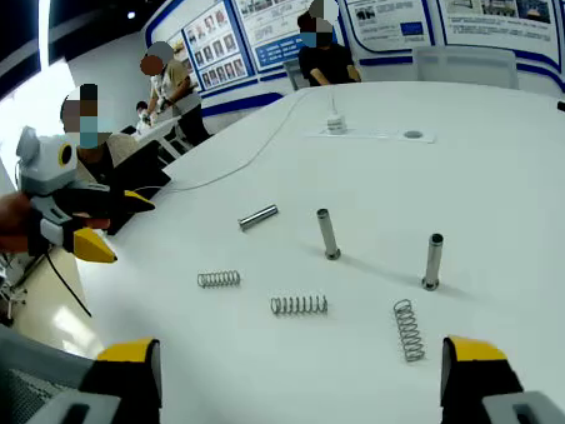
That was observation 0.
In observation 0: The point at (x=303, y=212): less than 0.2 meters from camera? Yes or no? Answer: no
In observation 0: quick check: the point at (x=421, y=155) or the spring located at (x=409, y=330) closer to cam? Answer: spring located at (x=409, y=330)
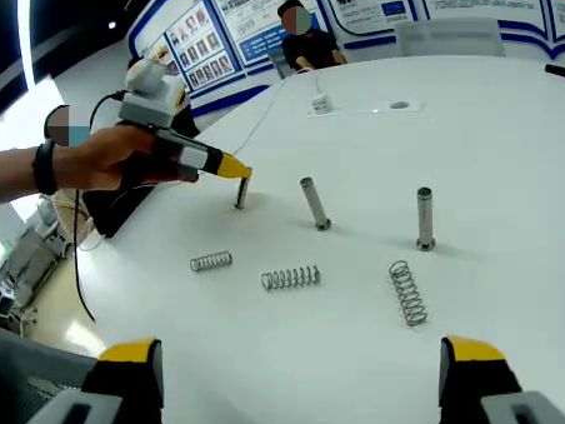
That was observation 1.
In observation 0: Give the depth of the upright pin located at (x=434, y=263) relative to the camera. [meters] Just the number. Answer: 0.18
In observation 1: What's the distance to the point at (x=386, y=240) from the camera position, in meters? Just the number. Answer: 0.22
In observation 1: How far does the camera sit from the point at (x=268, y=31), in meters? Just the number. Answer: 2.21
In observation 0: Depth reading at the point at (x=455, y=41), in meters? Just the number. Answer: 1.33
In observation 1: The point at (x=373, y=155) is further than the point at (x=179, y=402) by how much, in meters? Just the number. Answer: 0.17
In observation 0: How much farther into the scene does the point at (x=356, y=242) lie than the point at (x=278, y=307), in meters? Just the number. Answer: 0.04
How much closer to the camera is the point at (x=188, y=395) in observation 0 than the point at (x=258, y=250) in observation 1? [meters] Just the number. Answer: 0.10
